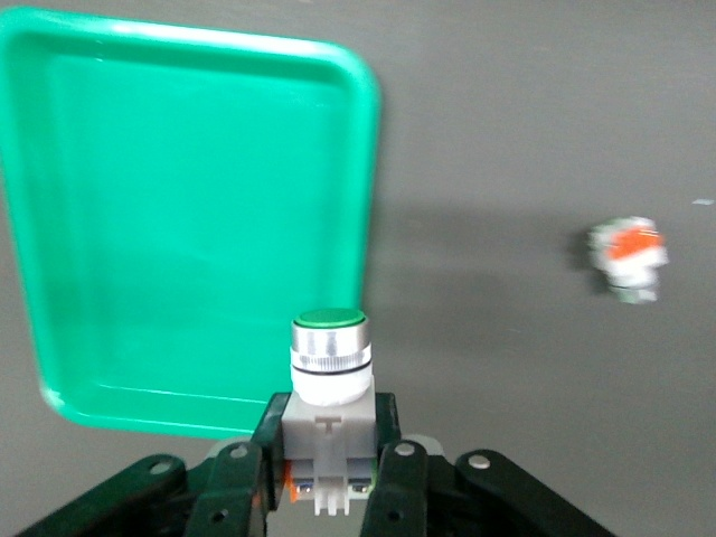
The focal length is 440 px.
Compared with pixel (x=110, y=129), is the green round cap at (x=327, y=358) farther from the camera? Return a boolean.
false

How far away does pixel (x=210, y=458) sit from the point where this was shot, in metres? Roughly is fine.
0.13 m

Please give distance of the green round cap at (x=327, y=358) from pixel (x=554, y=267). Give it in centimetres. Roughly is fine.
28 cm

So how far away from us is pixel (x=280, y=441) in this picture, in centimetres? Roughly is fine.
14 cm

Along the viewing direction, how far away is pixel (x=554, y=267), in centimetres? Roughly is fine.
36 cm

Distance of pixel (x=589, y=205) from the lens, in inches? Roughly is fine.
13 in

